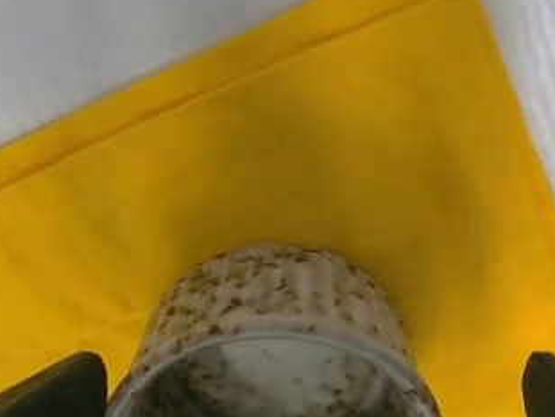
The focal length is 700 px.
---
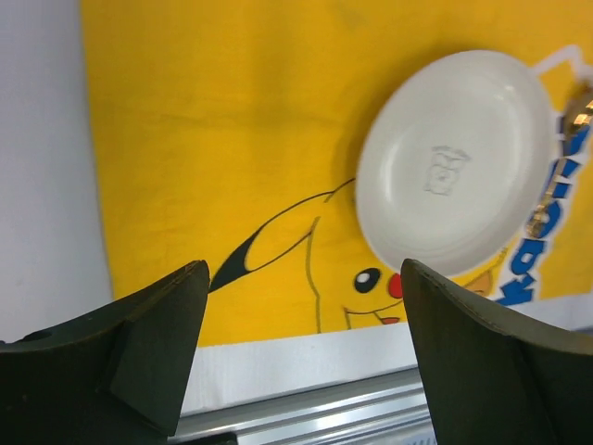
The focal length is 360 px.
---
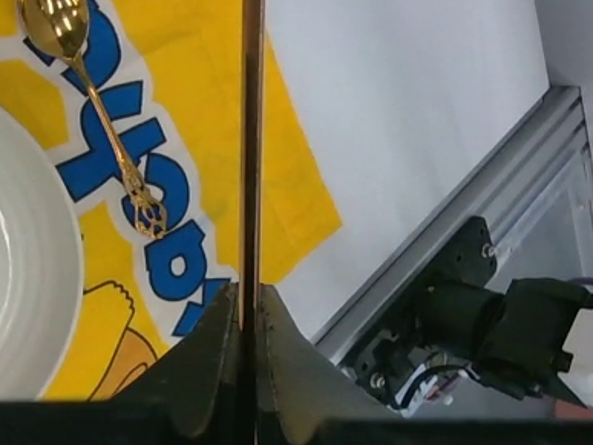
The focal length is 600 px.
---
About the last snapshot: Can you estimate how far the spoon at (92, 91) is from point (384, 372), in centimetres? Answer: 33.2 centimetres
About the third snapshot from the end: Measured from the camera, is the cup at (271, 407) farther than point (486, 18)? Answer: yes
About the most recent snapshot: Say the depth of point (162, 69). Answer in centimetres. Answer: 33.1 centimetres
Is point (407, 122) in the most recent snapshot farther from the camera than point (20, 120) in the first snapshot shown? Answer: yes
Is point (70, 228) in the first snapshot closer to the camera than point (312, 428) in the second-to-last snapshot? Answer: yes
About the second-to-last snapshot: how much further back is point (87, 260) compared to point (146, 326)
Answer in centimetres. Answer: 17.7 centimetres
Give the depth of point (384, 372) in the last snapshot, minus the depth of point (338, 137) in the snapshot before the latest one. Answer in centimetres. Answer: 21.6 centimetres
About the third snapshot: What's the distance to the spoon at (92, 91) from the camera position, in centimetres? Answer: 30.4 centimetres
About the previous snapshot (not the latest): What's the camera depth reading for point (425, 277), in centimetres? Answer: 11.9 centimetres
